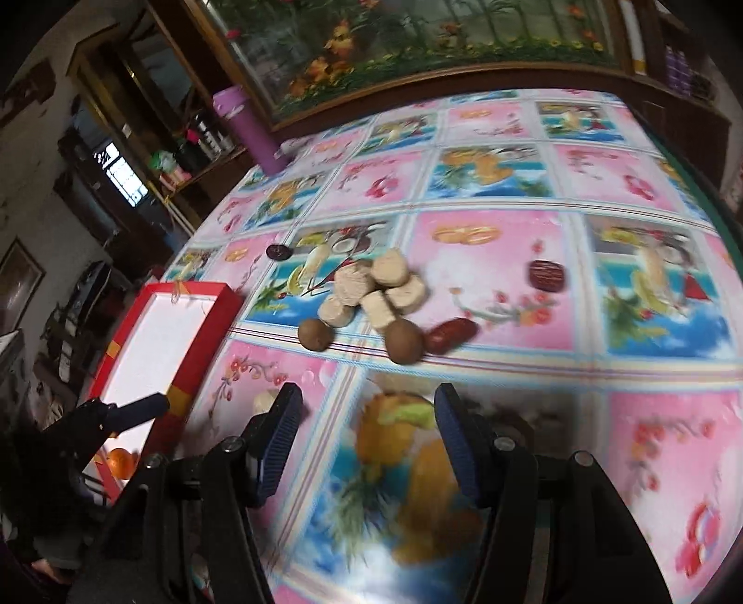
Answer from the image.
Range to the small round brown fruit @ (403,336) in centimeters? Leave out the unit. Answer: 15.4
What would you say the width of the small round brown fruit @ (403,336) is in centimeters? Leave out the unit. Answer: 2.2
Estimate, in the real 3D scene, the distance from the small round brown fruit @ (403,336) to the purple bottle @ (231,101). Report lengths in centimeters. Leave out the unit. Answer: 54.9
